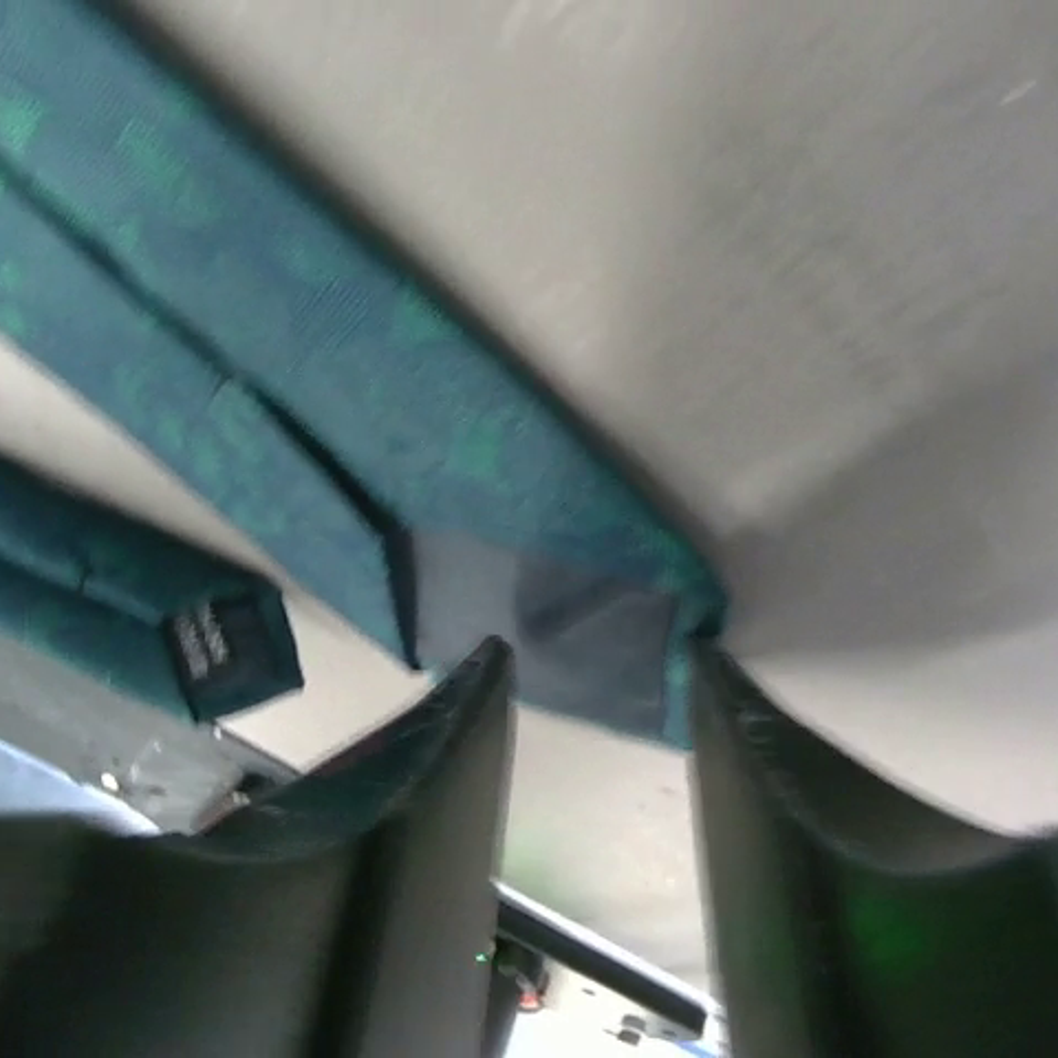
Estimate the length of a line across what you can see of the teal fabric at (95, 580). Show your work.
Real size ~ 3.0 cm
Edges: (60, 657), (125, 517)
Size in pixels = sqrt((125 - 60)**2 + (657 - 517)**2) = 154 px
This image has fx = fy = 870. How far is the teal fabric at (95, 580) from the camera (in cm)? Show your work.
Distance = focal length * real size / size in pixels = 870 * 3.0 / 154 = 16.9 cm
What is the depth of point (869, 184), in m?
0.08
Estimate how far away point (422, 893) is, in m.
0.07
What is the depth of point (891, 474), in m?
0.11
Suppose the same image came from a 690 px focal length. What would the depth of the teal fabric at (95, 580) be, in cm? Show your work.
Distance = focal length * real size / size in pixels = 690 * 3.0 / 154 = 13.4 cm
